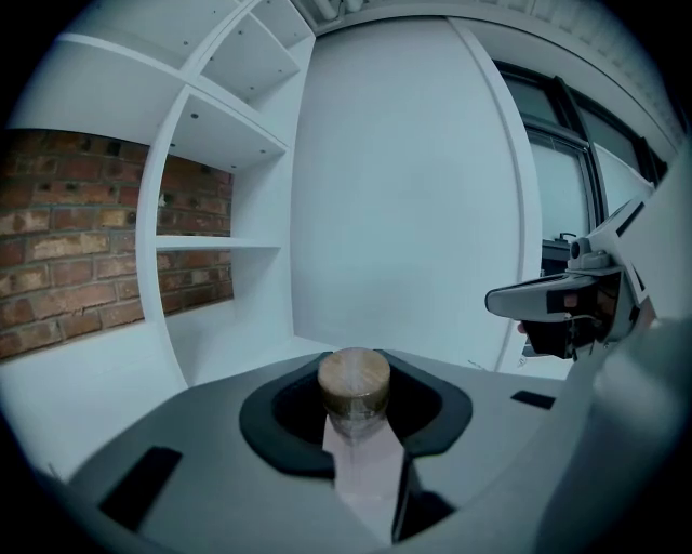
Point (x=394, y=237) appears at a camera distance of 588 millimeters.
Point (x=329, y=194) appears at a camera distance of 646 millimeters.
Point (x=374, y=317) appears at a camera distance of 648 millimeters.
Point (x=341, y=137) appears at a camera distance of 596 millimeters.
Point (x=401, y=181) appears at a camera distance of 551 millimeters.
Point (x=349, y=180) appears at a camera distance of 611 millimeters.
